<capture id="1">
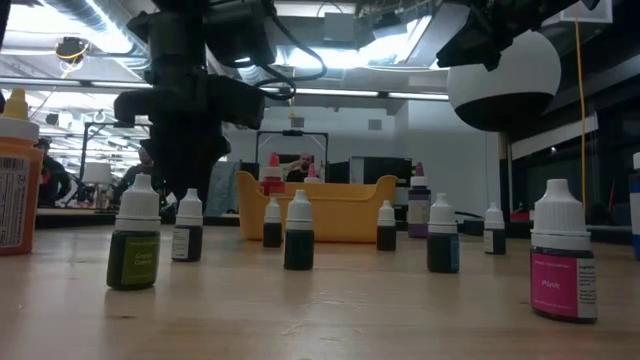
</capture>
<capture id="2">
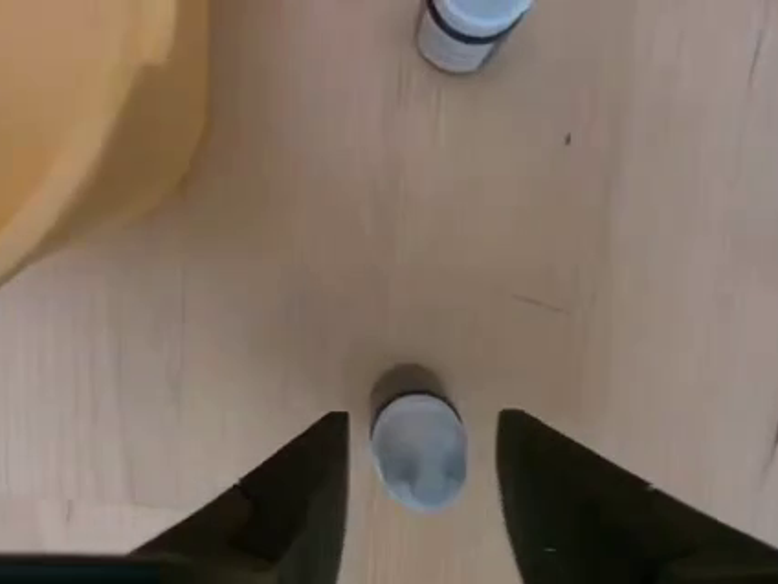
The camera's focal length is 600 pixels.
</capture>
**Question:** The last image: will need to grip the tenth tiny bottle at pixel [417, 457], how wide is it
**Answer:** 17 mm

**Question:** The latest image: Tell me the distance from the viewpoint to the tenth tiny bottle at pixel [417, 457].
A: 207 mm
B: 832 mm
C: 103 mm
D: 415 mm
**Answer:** C

